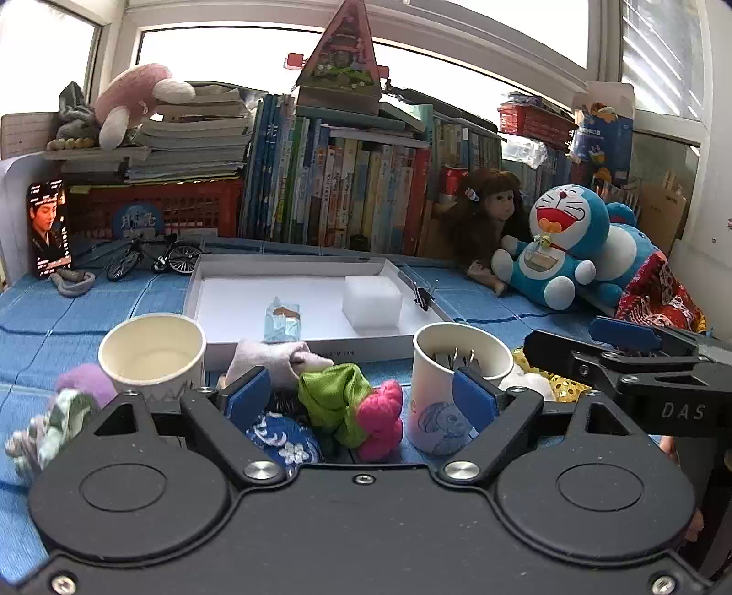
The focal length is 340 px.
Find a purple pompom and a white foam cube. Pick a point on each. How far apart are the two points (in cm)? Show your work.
Purple pompom: pixel (84, 380), depth ~ 20.2 cm
White foam cube: pixel (371, 302), depth ~ 40.4 cm
Gap across the image ~ 24.4 cm
Depth gap = 40.4 - 20.2 = 20.2 cm
Distance = sqrt(gap across the image**2 + depth gap**2) = sqrt(24.4**2 + 20.2**2) = 31.7 cm
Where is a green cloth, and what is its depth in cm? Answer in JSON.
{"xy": [334, 396], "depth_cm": 22.8}
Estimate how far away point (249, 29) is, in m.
0.612
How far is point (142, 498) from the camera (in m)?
0.043
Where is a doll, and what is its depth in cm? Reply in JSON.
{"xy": [485, 219], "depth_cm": 64.1}
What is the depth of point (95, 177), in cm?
44.1
